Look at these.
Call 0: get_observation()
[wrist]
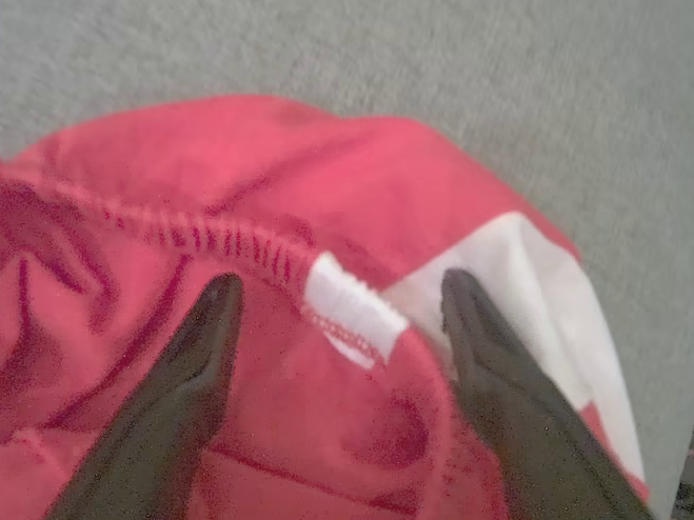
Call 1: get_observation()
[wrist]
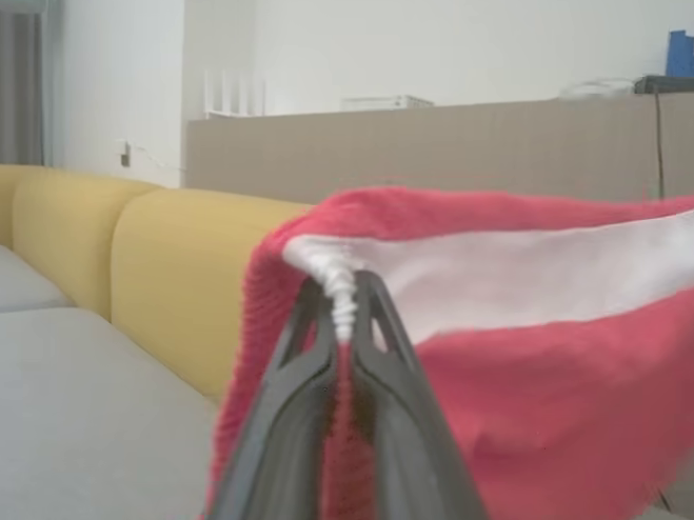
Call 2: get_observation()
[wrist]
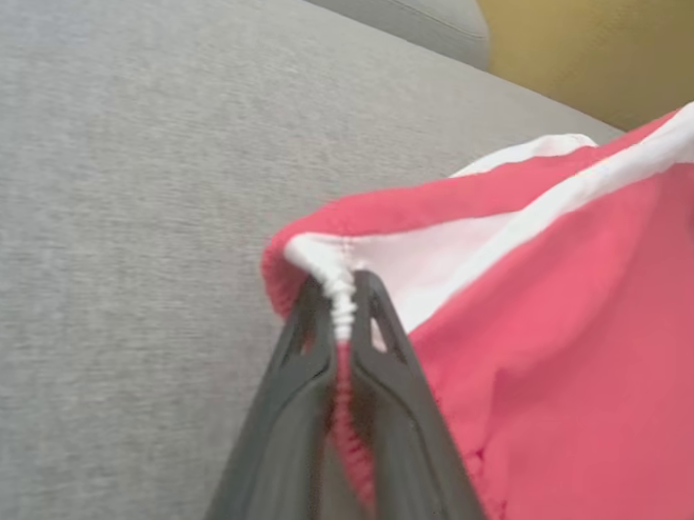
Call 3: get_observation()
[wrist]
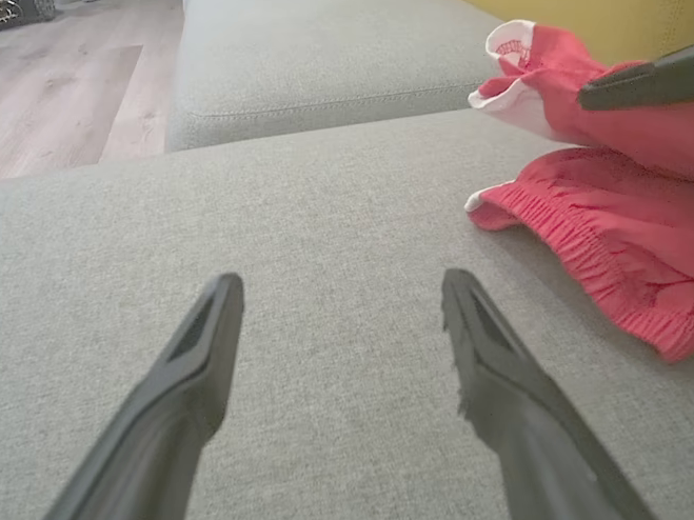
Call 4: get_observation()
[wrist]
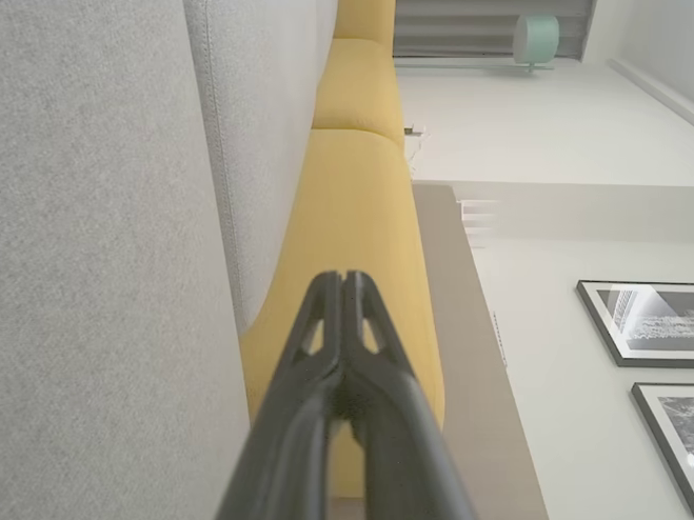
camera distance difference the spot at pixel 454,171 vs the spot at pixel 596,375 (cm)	53.5
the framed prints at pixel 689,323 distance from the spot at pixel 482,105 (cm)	154.4
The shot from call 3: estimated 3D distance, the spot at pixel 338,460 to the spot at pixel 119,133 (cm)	147.2
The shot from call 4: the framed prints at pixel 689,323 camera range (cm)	179.6
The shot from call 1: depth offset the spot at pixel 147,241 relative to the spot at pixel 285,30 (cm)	-48.5
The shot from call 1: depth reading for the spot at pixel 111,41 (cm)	213.9
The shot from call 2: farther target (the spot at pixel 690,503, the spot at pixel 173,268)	spot at pixel 690,503
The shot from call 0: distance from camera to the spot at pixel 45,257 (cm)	10.1
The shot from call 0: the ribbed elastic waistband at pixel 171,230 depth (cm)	10.2
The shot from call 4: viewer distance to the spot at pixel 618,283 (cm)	197.5
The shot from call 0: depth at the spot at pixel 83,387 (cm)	10.0
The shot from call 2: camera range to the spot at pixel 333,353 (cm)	8.2
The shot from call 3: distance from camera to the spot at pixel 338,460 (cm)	19.4
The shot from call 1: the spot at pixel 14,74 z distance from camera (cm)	291.8
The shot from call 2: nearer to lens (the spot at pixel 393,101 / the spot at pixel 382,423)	spot at pixel 382,423
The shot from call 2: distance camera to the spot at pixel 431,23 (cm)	55.7
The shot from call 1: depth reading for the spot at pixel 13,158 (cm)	299.0
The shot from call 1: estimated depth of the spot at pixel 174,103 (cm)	173.7
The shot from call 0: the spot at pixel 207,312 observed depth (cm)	9.0
